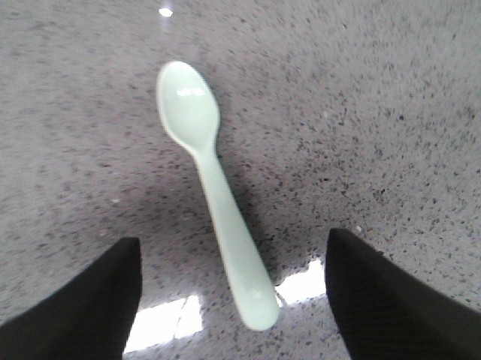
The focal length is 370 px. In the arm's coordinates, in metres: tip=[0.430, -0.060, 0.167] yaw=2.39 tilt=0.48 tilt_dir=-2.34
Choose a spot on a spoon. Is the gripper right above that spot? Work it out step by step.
Spoon: pixel (214, 192)
Going straight down, the gripper lands at: (226, 232)
Gap right in the picture ≈ -0.007 m
Gap up in the picture ≈ 0.022 m
Picture right, in the arm's axes = (cos(yaw), sin(yaw)) = (cos(2.39), sin(2.39)) = (-0.731, 0.683)
Picture up, in the arm's axes = (-sin(yaw), cos(yaw)) = (-0.683, -0.731)
Move = gap right × picture right + gap up × picture up = -0.007 × (-0.731, 0.683) + 0.022 × (-0.683, -0.731) = (-0.010, -0.021) m
Target = tip + move = (0.430, -0.060) + (-0.010, -0.021) = (0.420, -0.081) m
Length of the move = √((-0.010)² + (-0.021)²) = 0.023 m
Lined up (within 0.02 m)? 0.023 ≥ 0.02, so no
